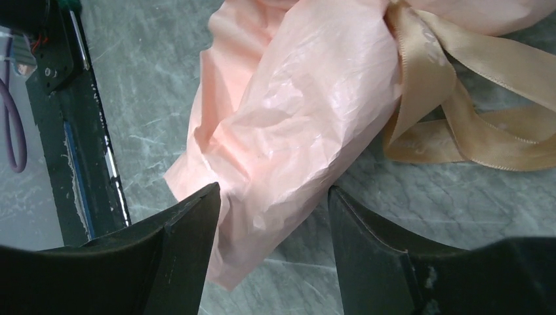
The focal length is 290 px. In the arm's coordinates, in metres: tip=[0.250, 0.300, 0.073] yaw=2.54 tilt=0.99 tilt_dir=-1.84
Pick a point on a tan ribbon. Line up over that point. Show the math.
Tan ribbon: pixel (504, 139)
Where the gripper would land: (272, 191)
Gap right in the image ≈ 0.113 m
Gap up in the image ≈ 0.029 m
Image right, in the arm's axes = (cos(yaw), sin(yaw)) = (cos(2.54), sin(2.54)) = (-0.824, 0.566)
Image up, in the arm's axes = (-sin(yaw), cos(yaw)) = (-0.566, -0.824)
Move = gap right × image right + gap up × image up = 0.113 × (-0.824, 0.566) + 0.029 × (-0.566, -0.824) = (-0.110, 0.040) m
Goal = tip + move = (0.250, 0.300) + (-0.110, 0.040) = (0.140, 0.340) m
Distance to move = √((-0.110)² + 0.040²) = 0.117 m
Lined up already (within 0.02 m)? 0.117 ≥ 0.02, so no
